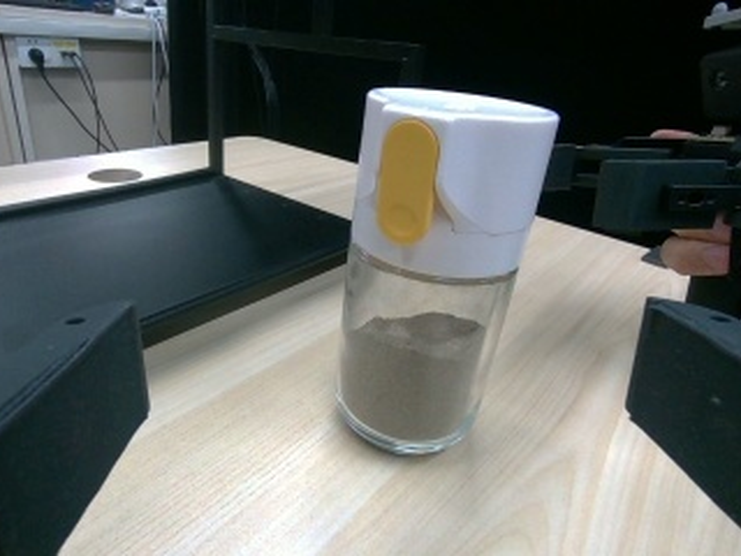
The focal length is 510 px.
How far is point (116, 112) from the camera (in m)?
1.597
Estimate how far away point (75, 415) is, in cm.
6.9
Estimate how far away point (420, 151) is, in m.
0.137
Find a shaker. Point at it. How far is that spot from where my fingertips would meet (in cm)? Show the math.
Where the fingertips would meet: pixel (387, 311), depth ~ 11.4 cm
Shaker: pixel (455, 149), depth ~ 13.7 cm
Forward = object depth - fingertip depth = 13.7 - 11.4 = 2.3 cm
Right of the fingertips ~ 2.0 cm
Down from the fingertips ~ -4.3 cm
Total distance = sqrt(forward**2 + right**2 + down**2) = sqrt(2.3**2 + 2.0**2 + (-4.3)**2) = 5.3 cm
